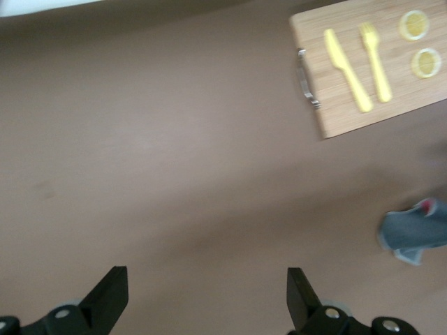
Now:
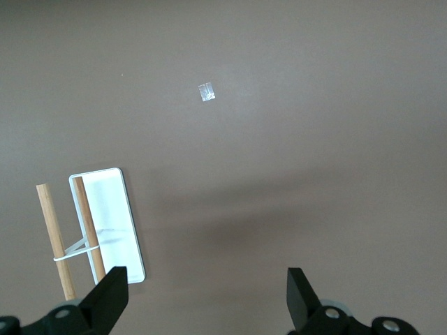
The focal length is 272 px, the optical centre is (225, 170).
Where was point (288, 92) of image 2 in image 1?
[130, 184]
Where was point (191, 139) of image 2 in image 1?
[24, 247]
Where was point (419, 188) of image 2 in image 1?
[276, 260]
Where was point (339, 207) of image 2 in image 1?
[202, 293]
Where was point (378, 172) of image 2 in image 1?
[235, 251]
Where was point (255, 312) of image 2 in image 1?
out of view
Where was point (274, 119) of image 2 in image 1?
[120, 213]
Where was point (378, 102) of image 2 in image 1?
[224, 184]
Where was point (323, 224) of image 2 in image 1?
[188, 314]
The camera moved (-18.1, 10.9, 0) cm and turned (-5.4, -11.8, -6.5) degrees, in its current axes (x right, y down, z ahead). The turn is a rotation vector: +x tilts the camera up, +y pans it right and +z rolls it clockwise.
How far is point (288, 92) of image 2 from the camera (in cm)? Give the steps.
Match in image 1: (130, 184)
Lens distortion: small
Without the rotation = (130, 184) rotated by (5.4, 11.8, 6.5) degrees = (190, 151)
Shift in x = 190 - 288 = -98 px
Pixels from centre = 190 - 225 = -35 px
Depth = (focal length * move right - pixels from centre * move ahead) / shift = (272 * (-18.1) - (-35) * 0) / (-98) = (-4923.2 - 0) / (-98) = -4923.2 / (-98) = 50.2 cm
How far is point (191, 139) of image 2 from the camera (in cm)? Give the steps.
Match in image 1: (24, 247)
Lens distortion: small
Without the rotation = (24, 247) rotated by (5.4, 11.8, 6.5) degrees = (98, 196)
Shift in x = 98 - 191 = -93 px
Pixels from centre = 98 - 225 = -127 px
Depth = (focal length * move right - pixels from centre * move ahead) / shift = (272 * (-18.1) - (-127) * 0) / (-93) = (-4923.2 - 0) / (-93) = -4923.2 / (-93) = 52.9 cm
